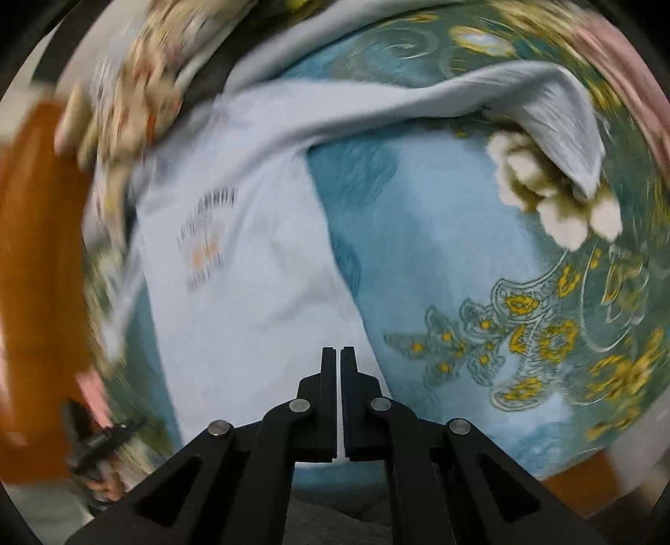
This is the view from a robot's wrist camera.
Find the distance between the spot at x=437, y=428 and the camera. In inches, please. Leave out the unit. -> 2.6
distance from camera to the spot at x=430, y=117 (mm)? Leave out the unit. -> 186
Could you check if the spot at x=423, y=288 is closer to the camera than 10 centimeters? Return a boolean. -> False
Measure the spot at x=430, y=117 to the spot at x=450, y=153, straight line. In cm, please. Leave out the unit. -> 4.5
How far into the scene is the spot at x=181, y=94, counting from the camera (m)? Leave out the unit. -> 0.249
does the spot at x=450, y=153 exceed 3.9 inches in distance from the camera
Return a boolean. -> True
